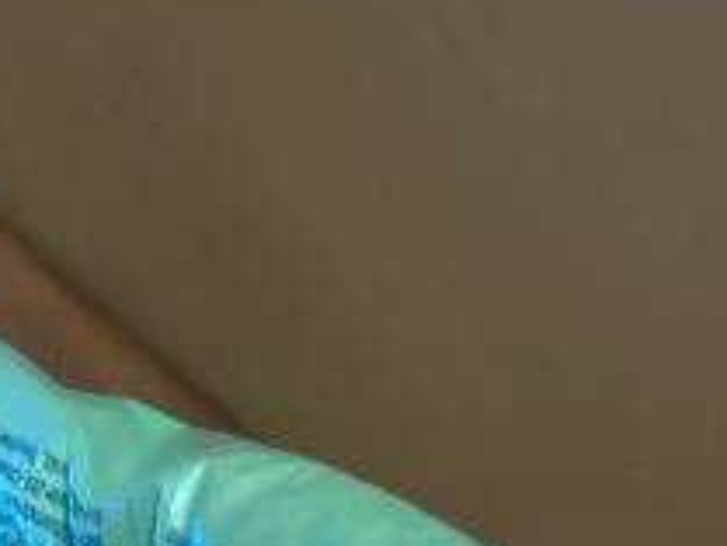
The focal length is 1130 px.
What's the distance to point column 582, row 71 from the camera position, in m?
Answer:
About 0.239 m from the camera.
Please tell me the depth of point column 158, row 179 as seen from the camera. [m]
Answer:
Somewhere near 0.290 m.
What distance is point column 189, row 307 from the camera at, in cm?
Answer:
About 33.2 cm from the camera.
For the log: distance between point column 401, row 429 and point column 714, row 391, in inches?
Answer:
They're about 3.9 in apart.
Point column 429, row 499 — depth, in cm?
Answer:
I'd estimate 39.4 cm.
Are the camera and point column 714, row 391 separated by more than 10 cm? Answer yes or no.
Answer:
yes
